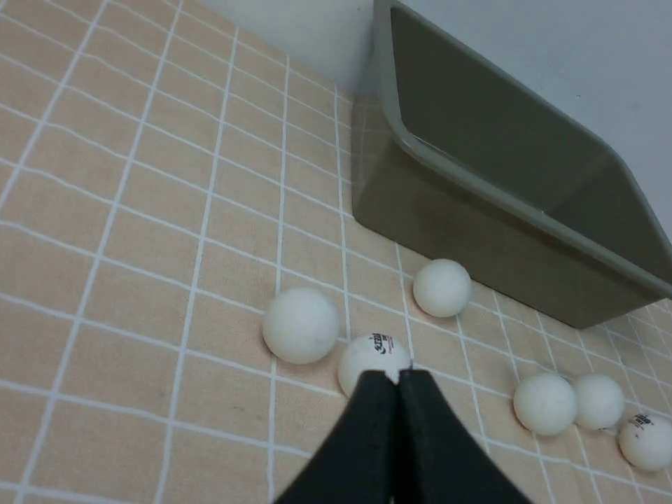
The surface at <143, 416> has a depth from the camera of 27.8 cm.
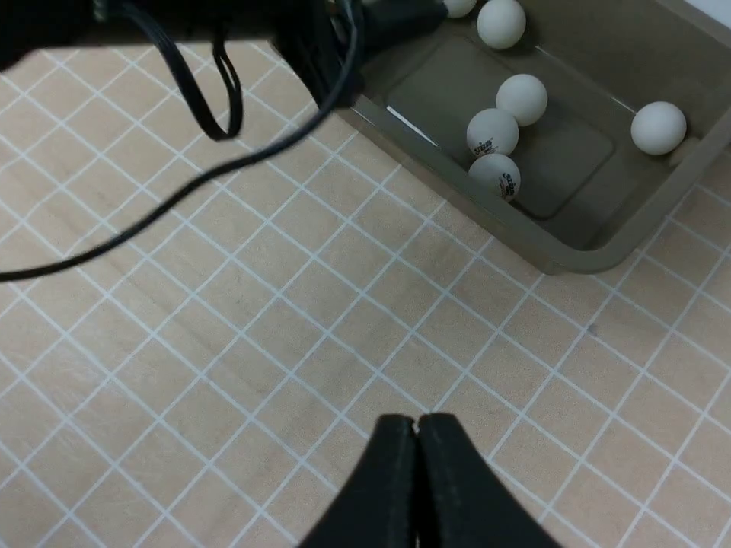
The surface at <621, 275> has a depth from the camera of 50.8 cm.
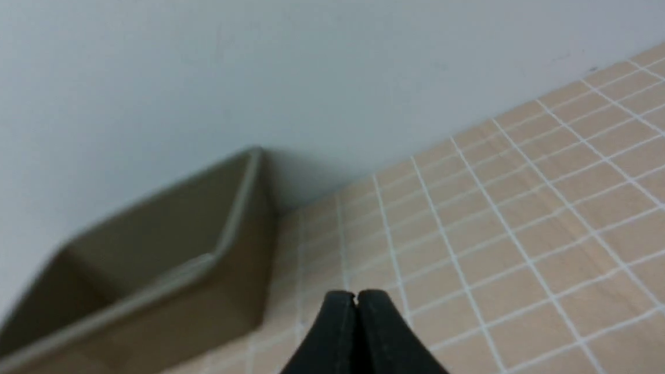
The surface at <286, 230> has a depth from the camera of 59.4 cm.
